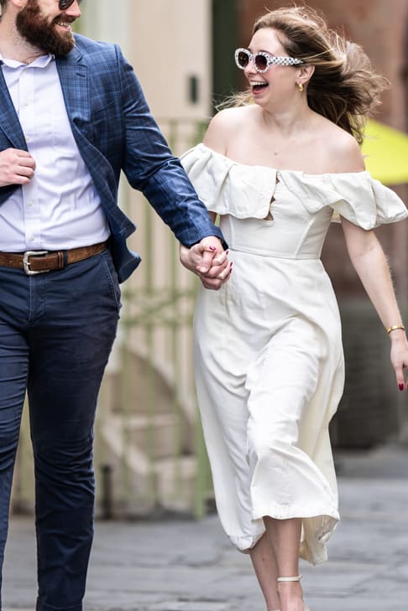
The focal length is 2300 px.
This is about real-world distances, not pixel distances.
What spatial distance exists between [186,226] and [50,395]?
60 centimetres

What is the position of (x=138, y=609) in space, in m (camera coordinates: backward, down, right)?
(-7.80, 1.03, -0.22)

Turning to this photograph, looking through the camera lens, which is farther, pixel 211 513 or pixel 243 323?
pixel 211 513

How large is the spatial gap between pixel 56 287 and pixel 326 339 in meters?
0.81

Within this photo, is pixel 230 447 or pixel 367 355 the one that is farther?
pixel 367 355

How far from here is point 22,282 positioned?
620 centimetres

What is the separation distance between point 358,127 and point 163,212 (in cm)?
74

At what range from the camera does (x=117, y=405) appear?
12.1 m

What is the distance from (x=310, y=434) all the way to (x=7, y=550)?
3235 mm

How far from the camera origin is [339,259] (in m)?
16.2

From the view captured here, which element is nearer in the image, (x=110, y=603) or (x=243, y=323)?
(x=243, y=323)

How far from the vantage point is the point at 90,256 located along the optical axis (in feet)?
20.8

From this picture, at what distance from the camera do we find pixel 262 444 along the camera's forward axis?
630 centimetres

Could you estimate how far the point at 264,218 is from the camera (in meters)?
6.47

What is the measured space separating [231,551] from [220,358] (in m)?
3.18

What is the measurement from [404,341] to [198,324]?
59 centimetres

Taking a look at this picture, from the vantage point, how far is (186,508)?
35.5 feet

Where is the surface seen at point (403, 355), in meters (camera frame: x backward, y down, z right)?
(-6.46, 0.14, 0.56)

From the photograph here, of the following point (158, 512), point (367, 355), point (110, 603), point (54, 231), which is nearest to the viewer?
point (54, 231)

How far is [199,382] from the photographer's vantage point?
6576 mm

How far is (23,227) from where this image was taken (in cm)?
620

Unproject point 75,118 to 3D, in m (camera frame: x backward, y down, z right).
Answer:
(-6.24, -0.51, -0.35)

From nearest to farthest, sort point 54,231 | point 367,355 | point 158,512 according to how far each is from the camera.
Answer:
1. point 54,231
2. point 158,512
3. point 367,355
